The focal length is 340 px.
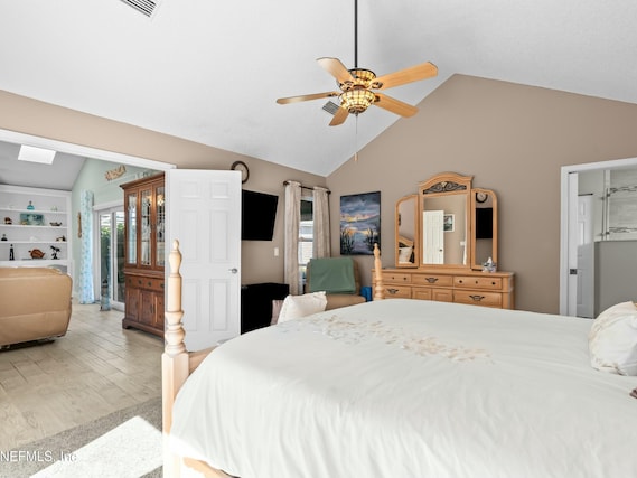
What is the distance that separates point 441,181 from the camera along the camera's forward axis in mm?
4357

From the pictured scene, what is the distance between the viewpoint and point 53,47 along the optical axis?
2465 millimetres

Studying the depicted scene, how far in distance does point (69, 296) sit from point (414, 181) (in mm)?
4636

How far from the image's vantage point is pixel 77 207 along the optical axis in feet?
25.2

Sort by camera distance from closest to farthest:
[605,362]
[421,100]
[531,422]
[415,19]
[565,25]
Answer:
[531,422] < [605,362] < [565,25] < [415,19] < [421,100]

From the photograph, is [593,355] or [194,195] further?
[194,195]

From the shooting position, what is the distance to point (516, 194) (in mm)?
3930

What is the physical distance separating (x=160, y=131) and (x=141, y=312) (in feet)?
7.93

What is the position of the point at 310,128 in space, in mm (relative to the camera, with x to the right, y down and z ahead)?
(-104, -1431, 4398)

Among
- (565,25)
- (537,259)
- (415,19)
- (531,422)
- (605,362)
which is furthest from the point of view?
(537,259)

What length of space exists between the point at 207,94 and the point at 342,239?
9.44 feet

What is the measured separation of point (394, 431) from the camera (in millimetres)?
896

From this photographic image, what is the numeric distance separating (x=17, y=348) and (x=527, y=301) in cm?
584

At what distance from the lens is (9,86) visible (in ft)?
8.75

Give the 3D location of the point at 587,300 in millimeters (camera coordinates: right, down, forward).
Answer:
(3686, 846, 4733)

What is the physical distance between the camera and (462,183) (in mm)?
4204

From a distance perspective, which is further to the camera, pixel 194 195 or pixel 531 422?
pixel 194 195

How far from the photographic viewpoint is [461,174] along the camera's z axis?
14.0 feet

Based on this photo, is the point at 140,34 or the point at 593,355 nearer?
the point at 593,355

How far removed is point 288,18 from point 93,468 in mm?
3318

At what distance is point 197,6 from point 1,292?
3617 mm

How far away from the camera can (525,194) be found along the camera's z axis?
387 cm

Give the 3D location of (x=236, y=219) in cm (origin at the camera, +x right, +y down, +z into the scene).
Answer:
(-96, -22, 399)
